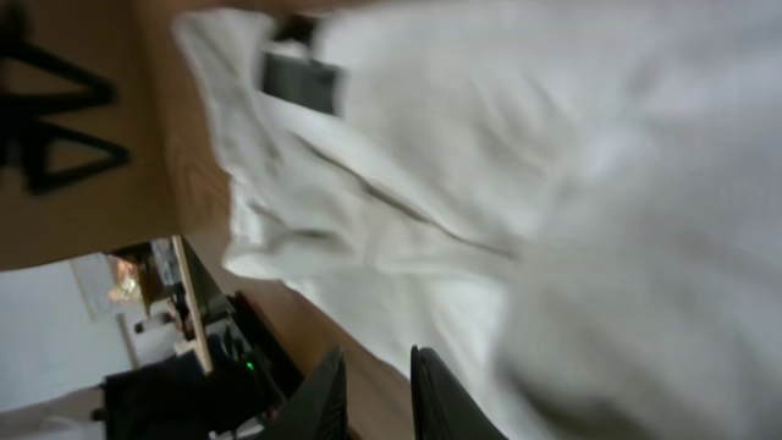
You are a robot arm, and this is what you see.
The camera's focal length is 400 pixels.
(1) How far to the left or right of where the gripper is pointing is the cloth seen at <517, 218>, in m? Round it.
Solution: Right 0.04 metres
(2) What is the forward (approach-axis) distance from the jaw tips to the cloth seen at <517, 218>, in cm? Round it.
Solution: 4 centimetres
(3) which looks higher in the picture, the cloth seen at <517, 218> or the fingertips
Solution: The cloth seen at <517, 218>
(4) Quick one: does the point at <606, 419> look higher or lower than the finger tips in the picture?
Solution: Lower
